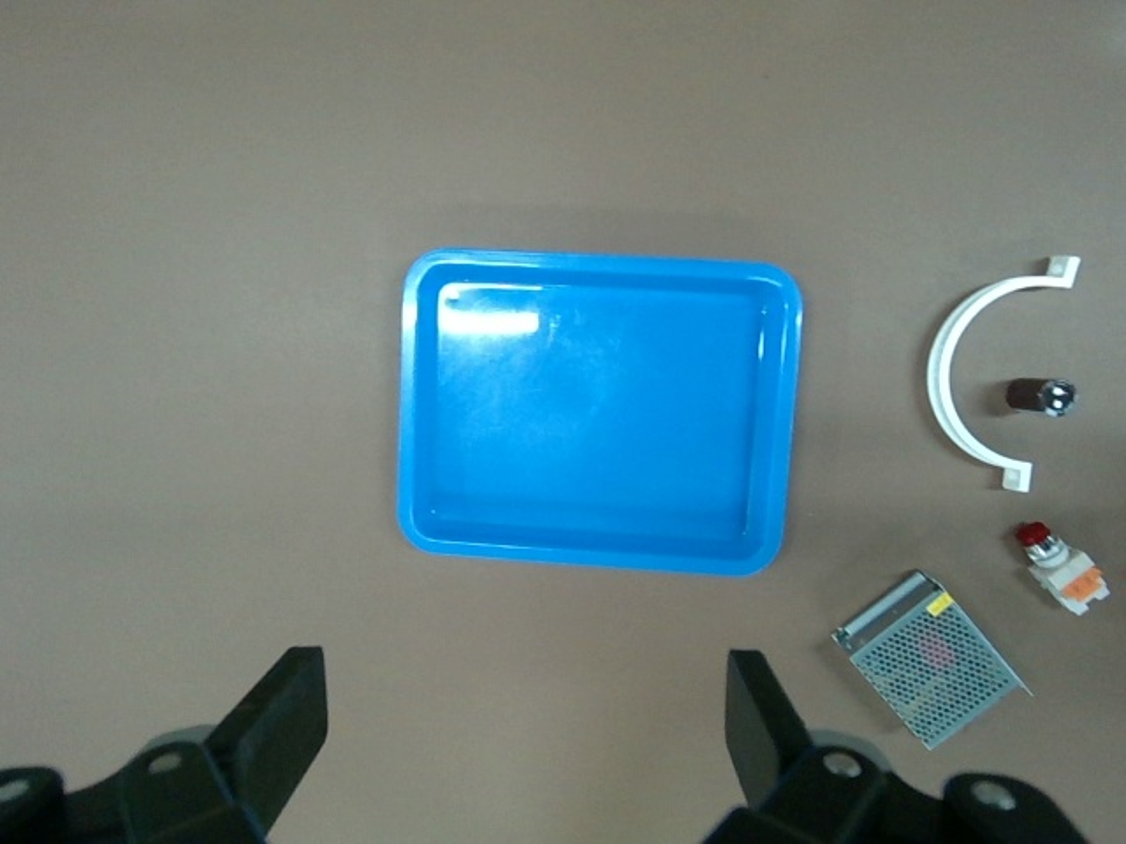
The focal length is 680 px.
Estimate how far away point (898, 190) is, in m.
0.572
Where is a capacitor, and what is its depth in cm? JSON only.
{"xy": [1037, 396], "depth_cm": 54.2}
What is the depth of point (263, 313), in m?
0.616
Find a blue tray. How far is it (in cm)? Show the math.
Location: (430, 526)
Opposite edges: (399, 403), (793, 422)
Apparent span = √((793 - 399)² + (422 - 403)²) = 394 px
Actual span ≈ 33.6 cm
Depth = focal length × actual span / apparent span = 680 × 33.6 / 394 = 58.0 cm
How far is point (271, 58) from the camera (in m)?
0.591
